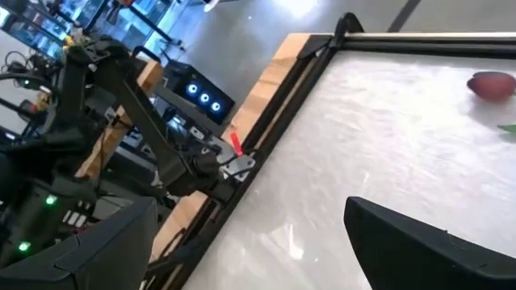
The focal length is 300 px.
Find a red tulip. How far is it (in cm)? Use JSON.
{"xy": [492, 85], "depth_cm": 35.3}
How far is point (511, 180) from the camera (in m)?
0.321
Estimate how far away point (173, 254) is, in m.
0.597
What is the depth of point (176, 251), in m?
0.603
